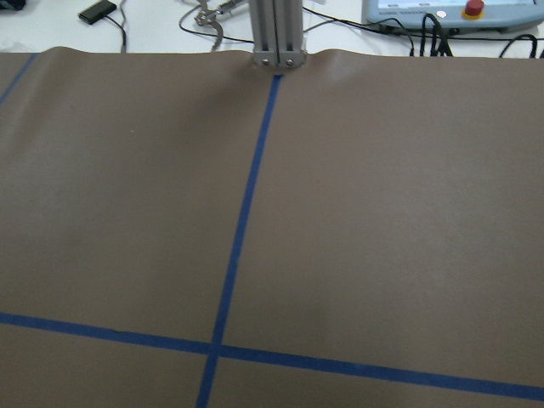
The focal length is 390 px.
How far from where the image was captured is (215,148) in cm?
40.9

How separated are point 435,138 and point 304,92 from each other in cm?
14.1

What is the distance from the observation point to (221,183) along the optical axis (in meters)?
0.399

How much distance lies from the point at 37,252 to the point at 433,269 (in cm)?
38.8

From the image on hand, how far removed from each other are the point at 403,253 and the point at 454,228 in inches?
2.12

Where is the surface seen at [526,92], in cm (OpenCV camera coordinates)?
(25.7, -11.2, 39.5)

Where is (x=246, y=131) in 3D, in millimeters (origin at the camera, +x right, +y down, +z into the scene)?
(-26, -75, 411)

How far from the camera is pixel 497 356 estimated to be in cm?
33.6

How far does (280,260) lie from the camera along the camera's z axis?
373mm

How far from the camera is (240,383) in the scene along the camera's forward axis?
349 millimetres

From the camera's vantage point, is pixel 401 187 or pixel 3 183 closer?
pixel 401 187

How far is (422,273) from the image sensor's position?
1.178ft

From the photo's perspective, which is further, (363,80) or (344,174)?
(363,80)

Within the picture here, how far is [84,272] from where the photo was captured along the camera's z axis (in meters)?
0.388

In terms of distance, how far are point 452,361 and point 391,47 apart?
0.514m

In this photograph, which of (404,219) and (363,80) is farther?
(363,80)

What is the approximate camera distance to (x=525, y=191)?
36.9cm

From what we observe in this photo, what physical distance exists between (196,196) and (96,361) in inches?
7.09

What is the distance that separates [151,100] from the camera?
0.432m

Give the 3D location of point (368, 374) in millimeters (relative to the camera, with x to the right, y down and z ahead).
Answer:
(84, 150, 341)

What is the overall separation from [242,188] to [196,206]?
0.050 metres
